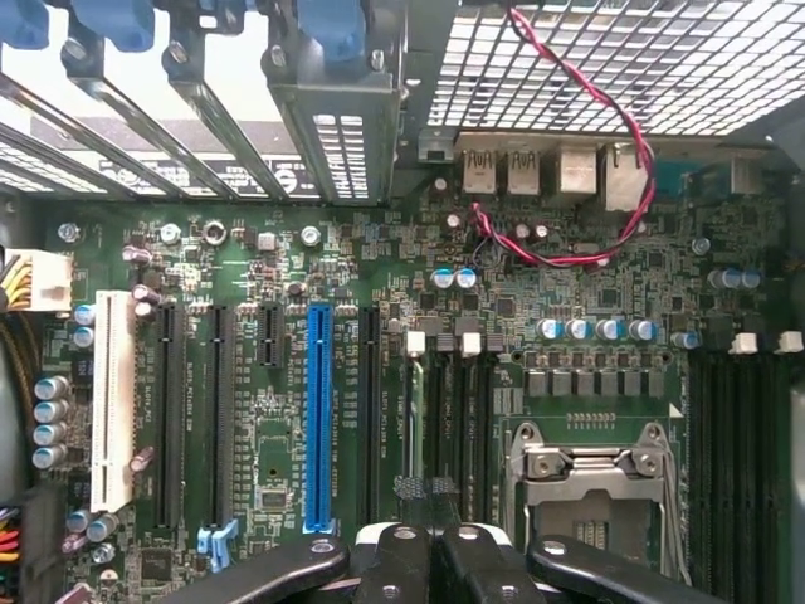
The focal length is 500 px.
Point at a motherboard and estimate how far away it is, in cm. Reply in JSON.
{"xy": [333, 361], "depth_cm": 20.9}
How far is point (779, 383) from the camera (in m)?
0.216
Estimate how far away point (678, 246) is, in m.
0.218
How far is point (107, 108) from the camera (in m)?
0.118
